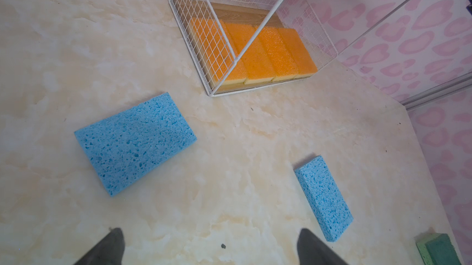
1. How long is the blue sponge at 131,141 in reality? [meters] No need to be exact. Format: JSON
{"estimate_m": 0.12}
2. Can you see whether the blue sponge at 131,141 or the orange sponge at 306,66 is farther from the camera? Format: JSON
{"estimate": "orange sponge"}
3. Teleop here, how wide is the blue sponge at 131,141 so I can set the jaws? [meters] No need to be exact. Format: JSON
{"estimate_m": 0.07}
